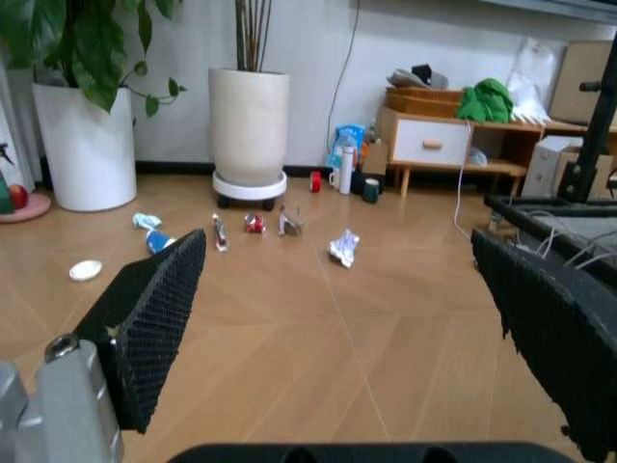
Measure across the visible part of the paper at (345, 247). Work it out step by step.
Physical size ≈ 12.8 cm
Edge pixels: (335, 260), (356, 235)
Size in the image = √((356 − 335)² + (260 − 235)²) = 33 px
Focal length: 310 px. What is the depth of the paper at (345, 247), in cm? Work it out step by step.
Distance from the camera = focal length × physical size ÷ size in the image = 310 × 12.8 ÷ 33 = 120.2 cm
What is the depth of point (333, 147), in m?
2.059
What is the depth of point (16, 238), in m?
1.149
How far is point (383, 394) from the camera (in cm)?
76.7
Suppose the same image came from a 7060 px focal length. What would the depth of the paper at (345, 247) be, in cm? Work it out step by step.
Distance from the camera = focal length × physical size ÷ size in the image = 7060 × 12.8 ÷ 33 = 2738.4 cm
